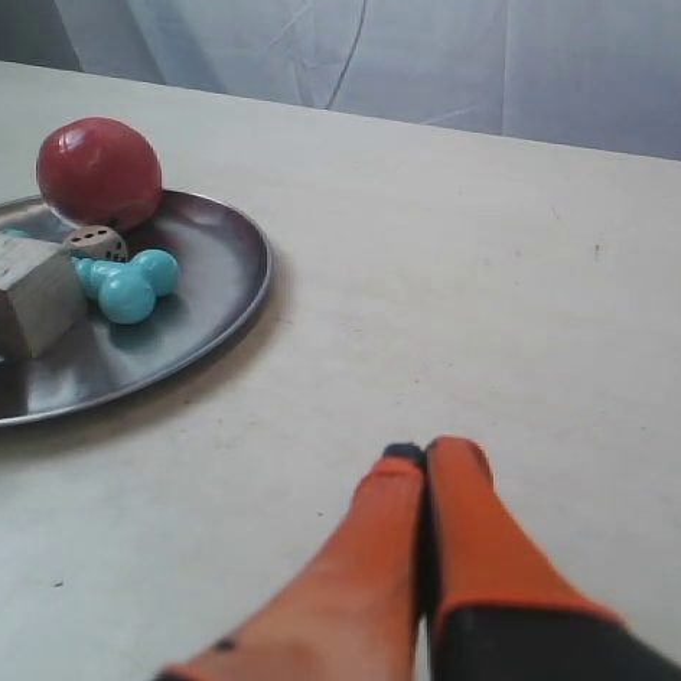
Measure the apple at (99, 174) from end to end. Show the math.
Real size: about 7.4 cm
Edge pixels: (89, 224), (111, 120)
Size in the image = sqrt((111 - 89)^2 + (224 - 120)^2) = 106 px
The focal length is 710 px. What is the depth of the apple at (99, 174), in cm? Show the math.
Distance from the camera = focal length * real size / size in the image = 710 * 7.4 / 106 = 49.6 cm
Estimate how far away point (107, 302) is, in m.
0.424
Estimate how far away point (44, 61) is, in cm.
102.0
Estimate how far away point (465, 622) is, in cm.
6.8
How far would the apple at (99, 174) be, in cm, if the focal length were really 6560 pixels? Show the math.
Distance from the camera = focal length * real size / size in the image = 6560 * 7.4 / 106 = 458.0 cm
